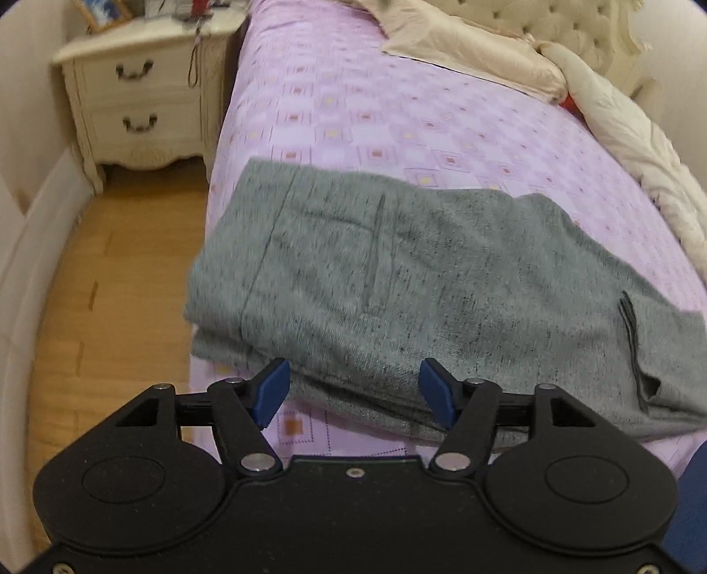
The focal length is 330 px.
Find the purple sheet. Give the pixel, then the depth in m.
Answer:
(398,109), 0.369 m

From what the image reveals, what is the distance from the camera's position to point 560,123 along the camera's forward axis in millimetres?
603

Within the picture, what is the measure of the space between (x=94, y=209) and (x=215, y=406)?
114.4 centimetres

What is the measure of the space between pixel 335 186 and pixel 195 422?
0.199m

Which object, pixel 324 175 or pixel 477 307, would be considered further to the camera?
pixel 324 175

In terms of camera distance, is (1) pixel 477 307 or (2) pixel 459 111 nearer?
(1) pixel 477 307

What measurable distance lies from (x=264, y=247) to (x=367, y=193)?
9.3 cm

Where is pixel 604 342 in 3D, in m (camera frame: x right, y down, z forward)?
(0.212, 0.046, 0.221)

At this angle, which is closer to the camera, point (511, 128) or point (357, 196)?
point (357, 196)

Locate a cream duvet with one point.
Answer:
(632, 146)

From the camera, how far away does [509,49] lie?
2.156 feet

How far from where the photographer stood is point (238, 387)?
9.6cm

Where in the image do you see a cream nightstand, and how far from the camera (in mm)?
(136, 93), 615 mm

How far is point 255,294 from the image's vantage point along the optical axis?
17.9 centimetres

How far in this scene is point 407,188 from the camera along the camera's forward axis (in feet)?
0.839

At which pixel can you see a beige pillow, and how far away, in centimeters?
[464, 56], 61.3 centimeters

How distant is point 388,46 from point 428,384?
28.65 inches

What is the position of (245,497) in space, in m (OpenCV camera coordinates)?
(-0.021, 0.038, 0.049)

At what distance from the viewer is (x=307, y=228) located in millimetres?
215

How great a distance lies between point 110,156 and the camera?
0.747m

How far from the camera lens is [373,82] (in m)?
0.409
